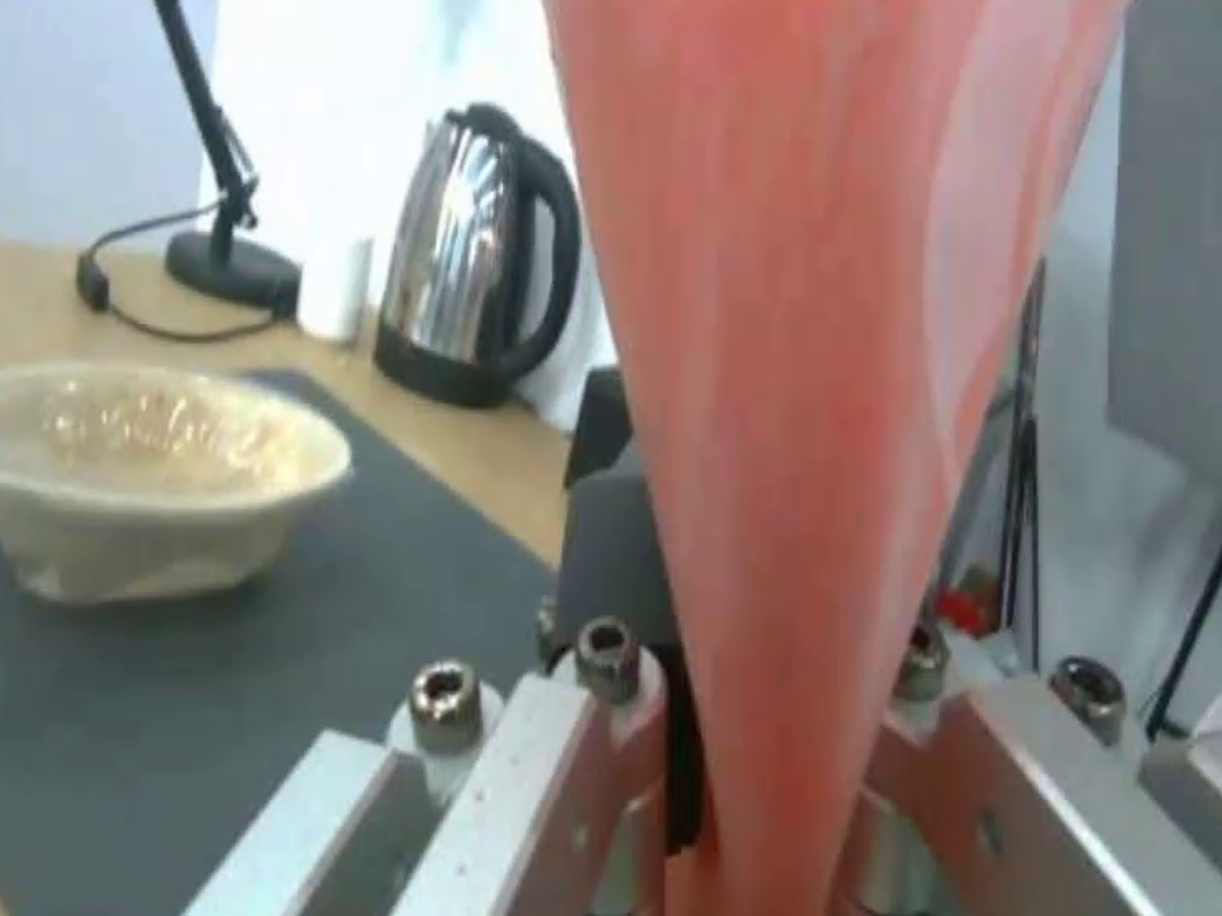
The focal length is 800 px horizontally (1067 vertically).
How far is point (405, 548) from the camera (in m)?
0.580
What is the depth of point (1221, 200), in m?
1.394
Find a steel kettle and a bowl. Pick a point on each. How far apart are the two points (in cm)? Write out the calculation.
Steel kettle: pixel (452, 310), depth ≈ 83.2 cm
Bowl: pixel (171, 463), depth ≈ 49.4 cm
Offset in the image plane ≈ 15.4 cm
Depth offset = 83.2 - 49.4 = 33.8 cm
Straight-line distance = √(offset in the image plane² + depth offset²) = √(15.4² + 33.8²) = 37.1 cm
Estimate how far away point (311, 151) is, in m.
1.087
